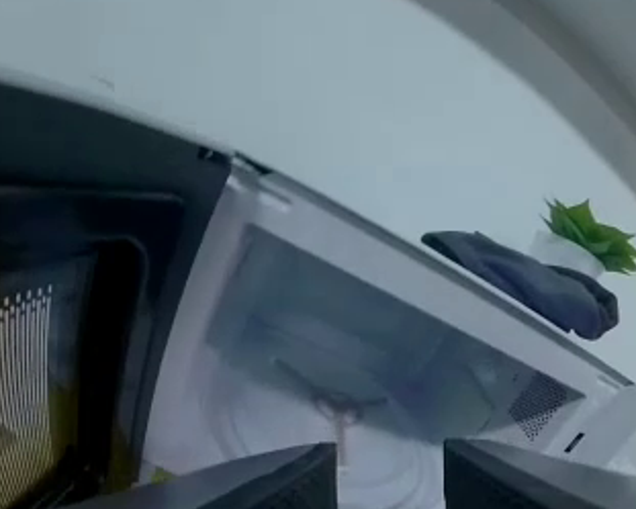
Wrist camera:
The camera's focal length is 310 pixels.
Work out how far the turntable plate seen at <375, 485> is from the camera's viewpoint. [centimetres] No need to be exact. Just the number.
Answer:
24
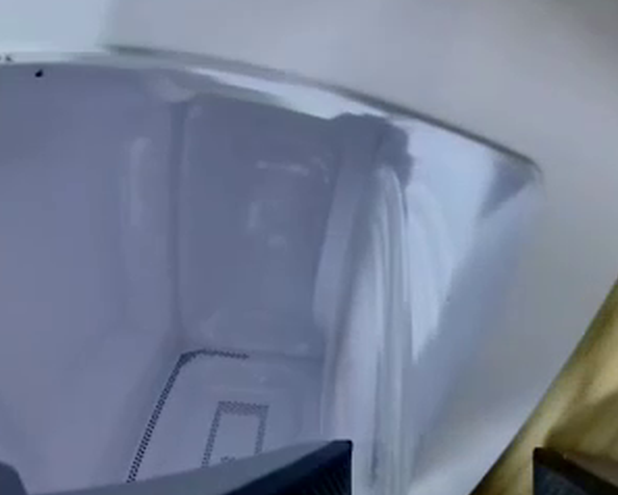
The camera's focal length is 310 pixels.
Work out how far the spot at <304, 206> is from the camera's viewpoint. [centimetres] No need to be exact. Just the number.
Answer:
33
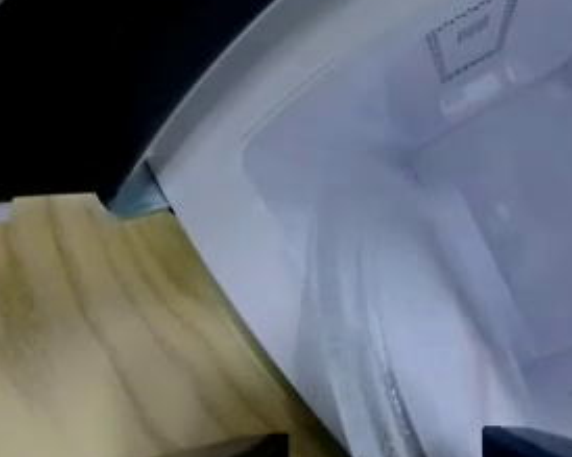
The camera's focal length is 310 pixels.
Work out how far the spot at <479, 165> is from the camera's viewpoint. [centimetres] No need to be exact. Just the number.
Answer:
27
